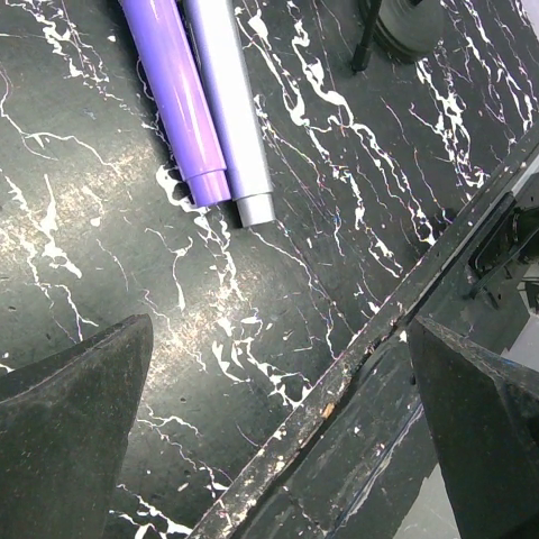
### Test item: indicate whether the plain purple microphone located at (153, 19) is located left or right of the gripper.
Left.

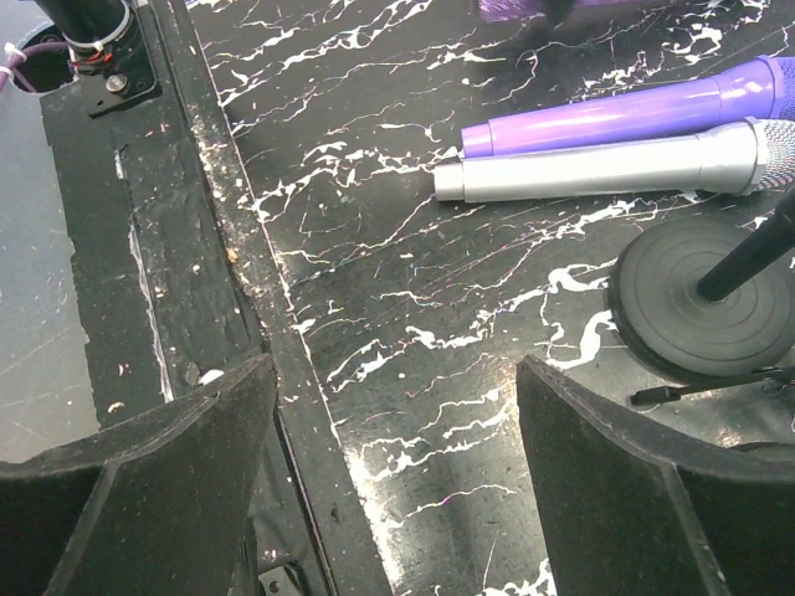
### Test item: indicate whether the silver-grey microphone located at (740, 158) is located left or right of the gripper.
Right.

